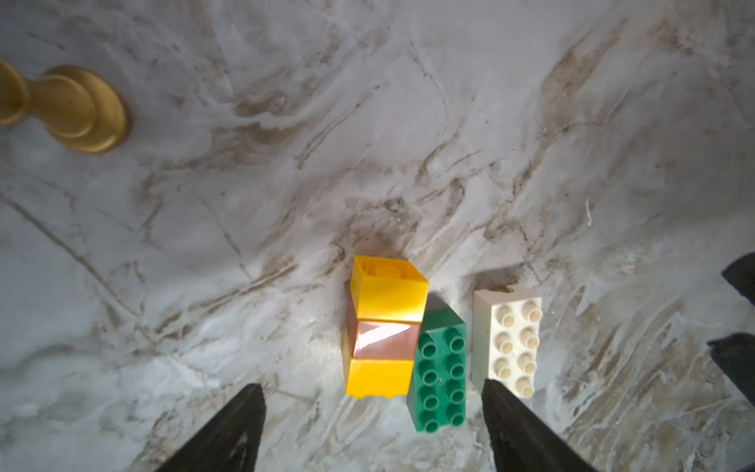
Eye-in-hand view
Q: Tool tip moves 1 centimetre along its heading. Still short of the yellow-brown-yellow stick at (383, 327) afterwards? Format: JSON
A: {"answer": true}
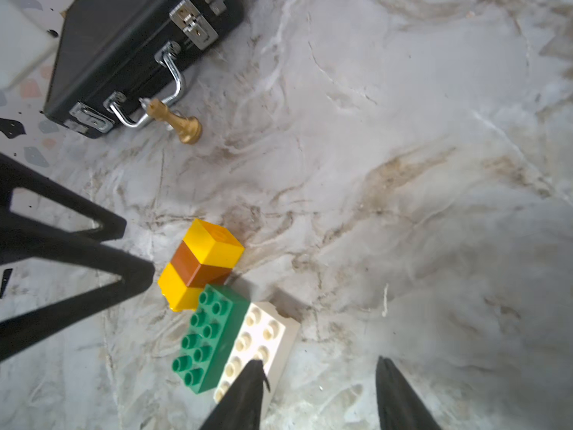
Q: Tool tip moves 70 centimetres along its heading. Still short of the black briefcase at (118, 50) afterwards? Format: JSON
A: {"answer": false}
